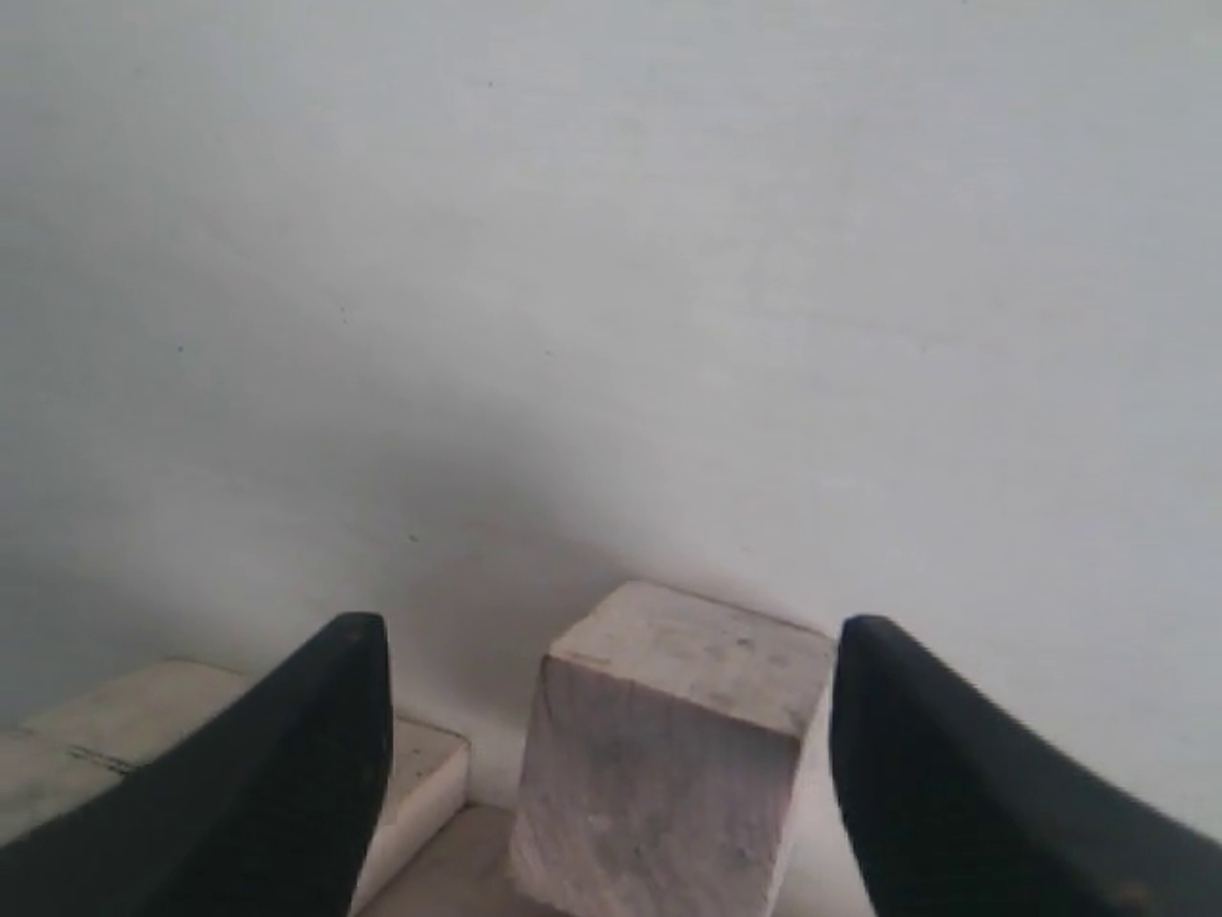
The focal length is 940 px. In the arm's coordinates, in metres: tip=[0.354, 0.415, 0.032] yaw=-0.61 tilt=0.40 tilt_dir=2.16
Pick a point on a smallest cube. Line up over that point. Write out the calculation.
Smallest cube: pixel (669, 763)
Spot straight below the gripper: (700, 551)
Offset right in the picture ≈ 0.007 m, ignoring height (the point only appears left of the landing spot because of the viewpoint)
Offset up in the picture ≈ -0.016 m
Picture right, in the arm's axes = (cos(yaw), sin(yaw)) = (cos(-0.61), sin(-0.61)) = (0.820, -0.573)
Picture up, in the arm's axes = (-sin(yaw), cos(yaw)) = (0.573, 0.820)
Move = offset right × picture right + offset up × picture up = 0.007 × (0.820, -0.573) + (-0.016) × (0.573, 0.820) = (-0.003, -0.017) m
Goal = tip + move = (0.354, 0.415) + (-0.003, -0.017) = (0.351, 0.398) m
Distance to move = √((-0.003)² + (-0.017)²) = 0.017 m
Lined up already (within 0.02 m)? 0.017 < 0.02, so yes
